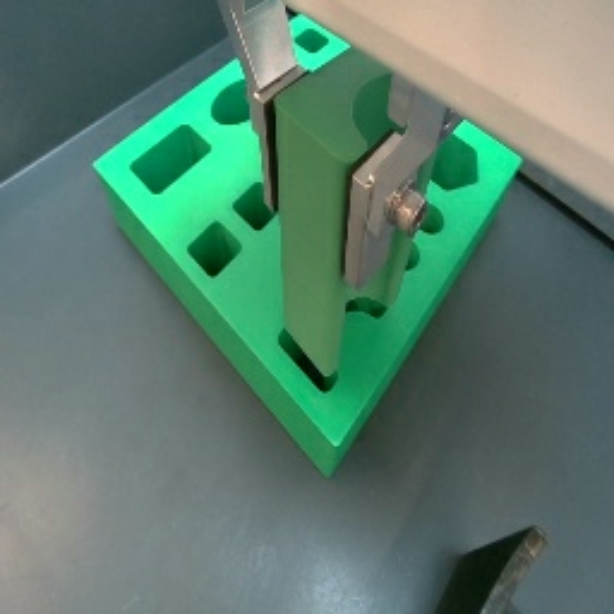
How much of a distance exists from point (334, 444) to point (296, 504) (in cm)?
5.3

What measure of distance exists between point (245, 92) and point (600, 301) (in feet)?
1.047

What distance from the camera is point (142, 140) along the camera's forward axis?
0.913ft

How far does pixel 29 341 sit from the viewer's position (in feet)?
0.865

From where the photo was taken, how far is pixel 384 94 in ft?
0.436

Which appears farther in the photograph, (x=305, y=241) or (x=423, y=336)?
(x=423, y=336)

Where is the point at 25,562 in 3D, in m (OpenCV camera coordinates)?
(-0.154, 0.107, 0.207)

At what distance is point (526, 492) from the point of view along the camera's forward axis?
232mm

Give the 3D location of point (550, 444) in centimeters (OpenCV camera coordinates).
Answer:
(16.6, 6.9, 24.5)

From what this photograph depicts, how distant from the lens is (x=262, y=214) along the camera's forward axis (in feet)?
0.933

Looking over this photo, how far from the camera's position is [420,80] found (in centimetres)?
7.6

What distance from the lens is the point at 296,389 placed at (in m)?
0.203

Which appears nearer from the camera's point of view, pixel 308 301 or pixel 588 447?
pixel 308 301

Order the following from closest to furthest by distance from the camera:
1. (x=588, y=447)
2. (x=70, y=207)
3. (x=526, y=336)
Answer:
(x=588, y=447) → (x=526, y=336) → (x=70, y=207)

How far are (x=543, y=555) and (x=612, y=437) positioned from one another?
0.281 feet

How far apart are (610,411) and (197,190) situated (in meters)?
0.308

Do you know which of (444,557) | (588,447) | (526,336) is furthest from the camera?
(526,336)

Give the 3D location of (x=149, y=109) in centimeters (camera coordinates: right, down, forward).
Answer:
(-15.2, -15.0, 37.5)

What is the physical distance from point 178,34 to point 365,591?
1.353 ft

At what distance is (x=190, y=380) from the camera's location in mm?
256

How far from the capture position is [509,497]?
23.0cm

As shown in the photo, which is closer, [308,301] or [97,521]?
[308,301]

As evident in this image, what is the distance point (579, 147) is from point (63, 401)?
0.929 feet
